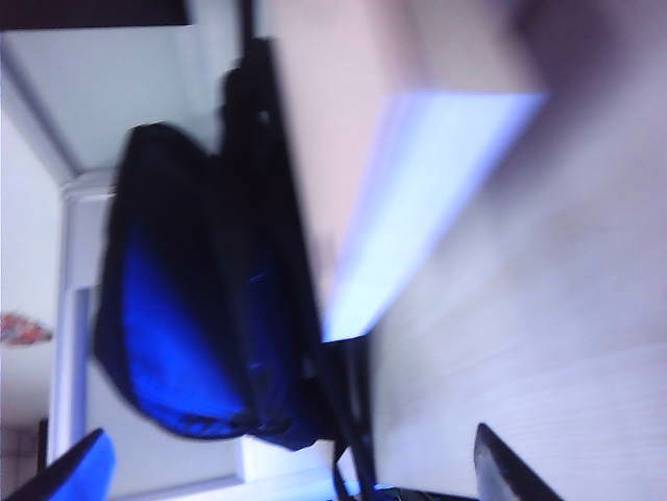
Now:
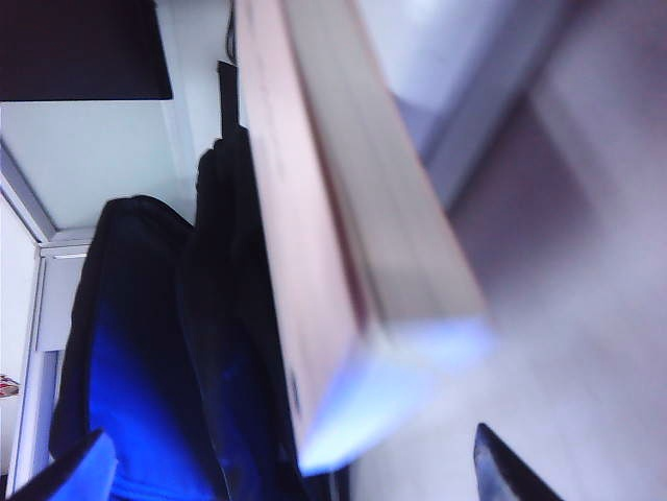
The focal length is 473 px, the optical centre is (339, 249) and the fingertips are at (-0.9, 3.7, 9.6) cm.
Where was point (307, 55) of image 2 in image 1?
out of view
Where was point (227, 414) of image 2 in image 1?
[255, 320]
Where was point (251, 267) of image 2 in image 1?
[275, 176]
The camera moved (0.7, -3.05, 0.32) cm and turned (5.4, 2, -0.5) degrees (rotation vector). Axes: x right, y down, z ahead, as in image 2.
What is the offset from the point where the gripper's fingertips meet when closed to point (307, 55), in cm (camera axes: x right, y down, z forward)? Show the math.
Match in image 1: out of view, so can't triangulate
Depth by eye ~ 11.1 cm
Right of the camera = (x - centre x) * depth / focal length = (307 - 339) * 11.1 / 473 = -0.8 cm
Down from the camera = (y - centre y) * depth / focal length = (55 - 249) * 11.1 / 473 = -4.6 cm
Offset = (right, down, depth) - fingertips = (-0.8, -4.6, 11.1) - (-0.9, 3.7, 9.6) = (0.1, -8.3, 1.5) cm
Between the fingers? no
